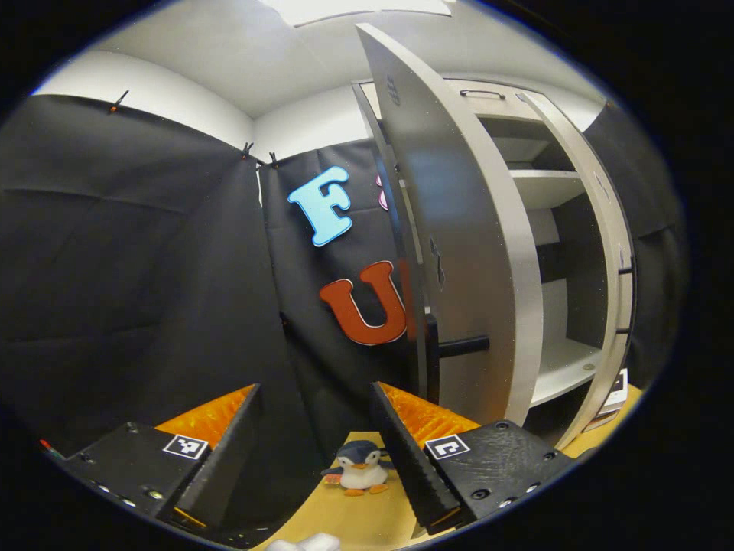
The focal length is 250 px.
How much distance lies between the spot at 265,366 and the spot at 304,431, point to point? Give it in cm. Leave out the unit. 49.1
If I'm looking through this camera, how far away is the spot at 444,429? Give it in cm. Leave out the unit. 8.5
For the spot at 284,282 and the spot at 265,366, how much farther from the camera is the first? Give it in cm. Leave out the unit. 16.7
Distance from the spot at 284,99 to the spot at 284,282? Give it in cm. Leave out the unit. 141.2
I'm wondering how far the spot at 444,429 is from the spot at 326,303. Give it in cm. Leave out the unit. 90.3
Can you tell how far the spot at 304,431 is from the camera? Give it in cm. Leave out the unit. 92.0
Which lies at a shorter distance from the camera: the spot at 181,357 or the spot at 326,303? spot at 181,357
What's the distance from my viewpoint to the spot at 284,99? Give it in cm. Leave out the unit. 117.3
